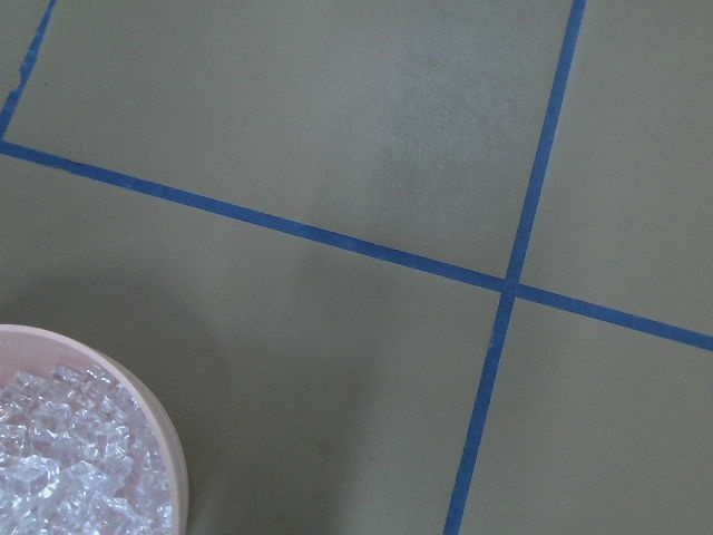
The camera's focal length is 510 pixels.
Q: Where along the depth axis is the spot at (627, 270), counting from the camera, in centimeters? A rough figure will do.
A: 37
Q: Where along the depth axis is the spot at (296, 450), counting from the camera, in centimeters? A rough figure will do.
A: 35
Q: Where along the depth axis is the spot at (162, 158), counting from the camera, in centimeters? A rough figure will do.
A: 39
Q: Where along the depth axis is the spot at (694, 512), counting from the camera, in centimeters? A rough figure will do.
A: 34
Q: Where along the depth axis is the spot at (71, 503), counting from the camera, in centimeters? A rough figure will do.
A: 30
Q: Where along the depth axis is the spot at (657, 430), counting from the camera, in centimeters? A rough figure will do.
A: 35
